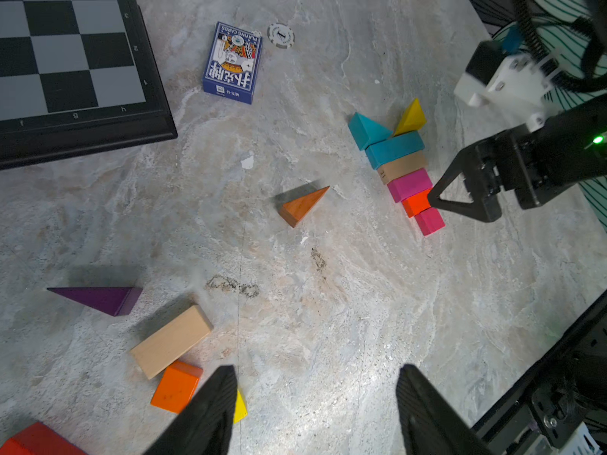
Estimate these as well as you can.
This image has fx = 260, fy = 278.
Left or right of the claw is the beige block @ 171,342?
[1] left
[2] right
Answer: [1]
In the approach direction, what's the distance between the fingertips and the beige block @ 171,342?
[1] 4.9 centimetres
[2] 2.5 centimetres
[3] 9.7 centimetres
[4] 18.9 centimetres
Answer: [3]
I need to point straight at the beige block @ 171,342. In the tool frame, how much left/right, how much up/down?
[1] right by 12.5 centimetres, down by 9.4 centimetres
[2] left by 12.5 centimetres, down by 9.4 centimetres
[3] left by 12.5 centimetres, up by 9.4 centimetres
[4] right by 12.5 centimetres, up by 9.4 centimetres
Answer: [2]
